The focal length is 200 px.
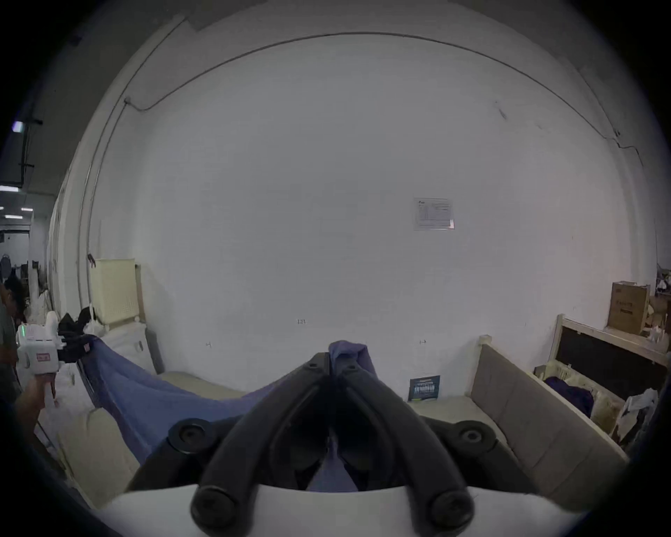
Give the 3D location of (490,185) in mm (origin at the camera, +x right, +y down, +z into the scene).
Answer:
(864, -467, 821)

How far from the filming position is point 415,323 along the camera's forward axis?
90.3 cm

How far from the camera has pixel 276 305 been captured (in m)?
0.97

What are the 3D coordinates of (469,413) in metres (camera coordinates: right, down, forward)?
(0.646, 0.694, 0.641)

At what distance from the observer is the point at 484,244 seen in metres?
0.85

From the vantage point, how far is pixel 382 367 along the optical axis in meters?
0.92

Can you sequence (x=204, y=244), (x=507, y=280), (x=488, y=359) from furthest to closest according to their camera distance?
(x=204, y=244) > (x=507, y=280) > (x=488, y=359)

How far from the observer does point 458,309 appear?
874mm

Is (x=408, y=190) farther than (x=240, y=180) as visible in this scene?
No

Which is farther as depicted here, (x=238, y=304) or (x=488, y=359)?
(x=238, y=304)

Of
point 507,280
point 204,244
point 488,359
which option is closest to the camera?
point 488,359

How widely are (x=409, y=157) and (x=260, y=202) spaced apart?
0.81 m

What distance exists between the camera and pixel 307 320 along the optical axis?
95.7 cm

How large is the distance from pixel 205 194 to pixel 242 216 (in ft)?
1.15

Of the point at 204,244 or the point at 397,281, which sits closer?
the point at 397,281

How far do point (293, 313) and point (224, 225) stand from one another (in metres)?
0.63

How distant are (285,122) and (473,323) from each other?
1539mm

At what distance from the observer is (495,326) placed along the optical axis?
843 millimetres

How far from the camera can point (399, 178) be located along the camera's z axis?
2.898 ft

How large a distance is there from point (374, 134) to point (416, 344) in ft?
3.65

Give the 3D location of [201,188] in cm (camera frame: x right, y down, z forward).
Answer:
(-85.3, -51.2, 101.5)

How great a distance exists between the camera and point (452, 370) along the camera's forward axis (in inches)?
34.62

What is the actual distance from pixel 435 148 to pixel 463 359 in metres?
1.15
